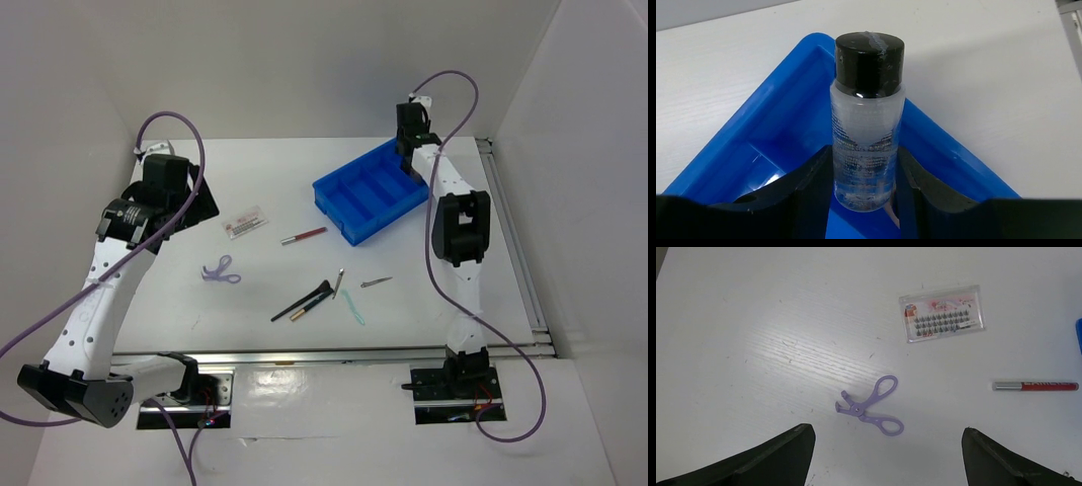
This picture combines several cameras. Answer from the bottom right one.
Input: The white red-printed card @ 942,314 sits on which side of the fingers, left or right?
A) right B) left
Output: A) right
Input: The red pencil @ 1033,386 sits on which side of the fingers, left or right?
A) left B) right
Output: B) right
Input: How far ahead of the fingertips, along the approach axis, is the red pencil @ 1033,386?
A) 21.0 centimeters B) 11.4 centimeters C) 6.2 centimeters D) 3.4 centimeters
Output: A) 21.0 centimeters
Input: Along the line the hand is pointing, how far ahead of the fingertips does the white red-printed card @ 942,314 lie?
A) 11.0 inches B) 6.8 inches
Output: A) 11.0 inches
